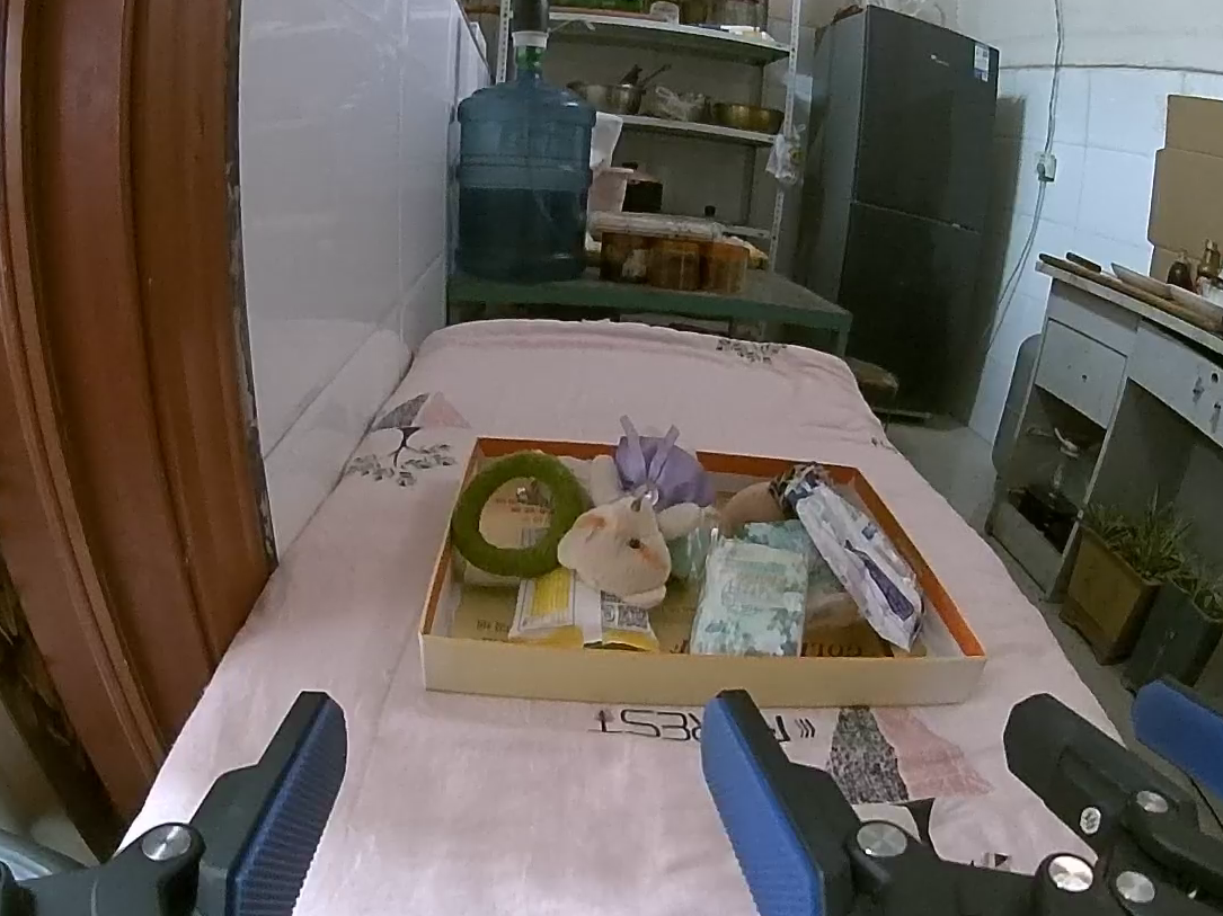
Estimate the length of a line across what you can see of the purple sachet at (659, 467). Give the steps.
Real size ≈ 5.7 cm
Opposite edges: (613, 458), (711, 478)
Size in the image = √((711 - 613)² + (478 - 458)²) = 100 px
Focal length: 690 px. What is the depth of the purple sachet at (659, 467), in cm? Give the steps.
Distance from the camera = focal length · real size / size in the image = 690 · 5.7 / 100 = 39.3 cm
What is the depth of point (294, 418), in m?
0.44
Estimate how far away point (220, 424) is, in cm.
32.5
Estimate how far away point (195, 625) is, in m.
0.33
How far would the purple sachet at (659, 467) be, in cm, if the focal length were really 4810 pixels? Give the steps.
Distance from the camera = focal length · real size / size in the image = 4810 · 5.7 / 100 = 274.2 cm
